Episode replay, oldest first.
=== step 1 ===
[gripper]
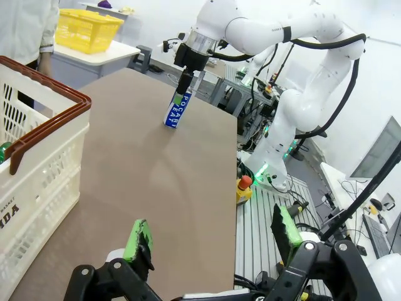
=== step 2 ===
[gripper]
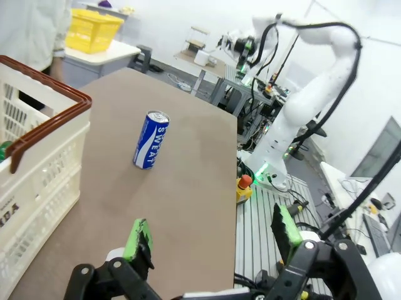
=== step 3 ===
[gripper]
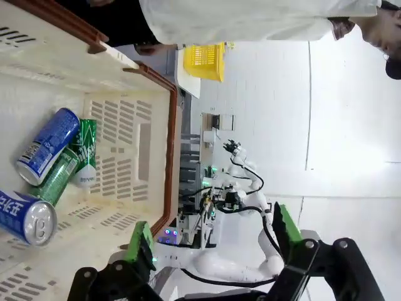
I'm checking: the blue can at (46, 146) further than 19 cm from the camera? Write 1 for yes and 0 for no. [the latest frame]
1
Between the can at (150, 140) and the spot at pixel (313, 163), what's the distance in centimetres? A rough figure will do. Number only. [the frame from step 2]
346
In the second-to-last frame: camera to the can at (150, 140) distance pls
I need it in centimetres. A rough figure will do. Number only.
48
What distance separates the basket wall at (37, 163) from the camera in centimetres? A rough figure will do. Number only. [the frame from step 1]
20
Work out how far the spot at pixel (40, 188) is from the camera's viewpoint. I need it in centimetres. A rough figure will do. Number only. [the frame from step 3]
29
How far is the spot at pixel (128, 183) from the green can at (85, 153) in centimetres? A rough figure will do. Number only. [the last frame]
10
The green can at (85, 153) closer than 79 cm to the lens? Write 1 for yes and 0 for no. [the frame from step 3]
1
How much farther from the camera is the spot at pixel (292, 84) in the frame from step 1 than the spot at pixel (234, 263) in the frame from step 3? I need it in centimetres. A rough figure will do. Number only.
170
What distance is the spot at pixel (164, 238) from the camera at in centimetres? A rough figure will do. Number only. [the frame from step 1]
40
